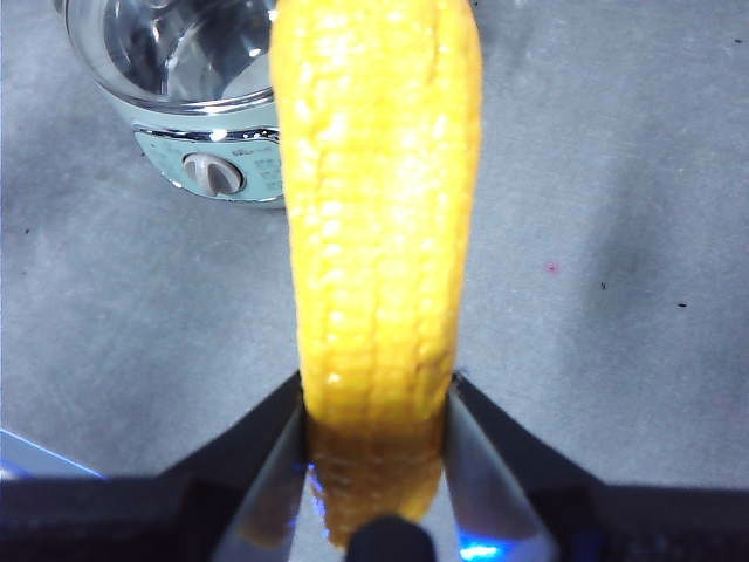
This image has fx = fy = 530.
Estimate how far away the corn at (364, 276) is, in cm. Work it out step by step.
Physical size ≈ 3.2 cm
Edges: (293, 276), (464, 276)
Size in pixels = 464 − 293 = 171 px
Distance from the camera = focal length × physical size / size in pixels = 530 × 3.2 / 171 = 9.9 cm
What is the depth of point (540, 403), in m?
0.359
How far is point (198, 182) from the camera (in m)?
0.366
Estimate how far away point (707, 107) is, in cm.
42.5
